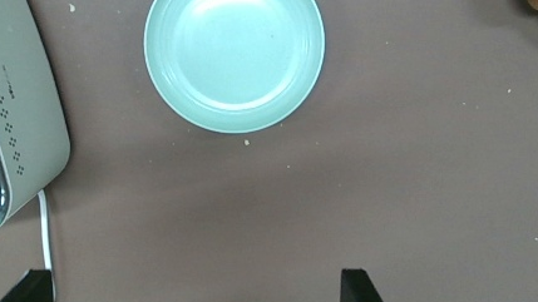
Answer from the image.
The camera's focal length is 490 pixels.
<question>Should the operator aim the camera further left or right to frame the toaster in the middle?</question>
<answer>left</answer>
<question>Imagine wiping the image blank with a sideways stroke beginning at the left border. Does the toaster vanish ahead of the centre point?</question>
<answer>yes</answer>
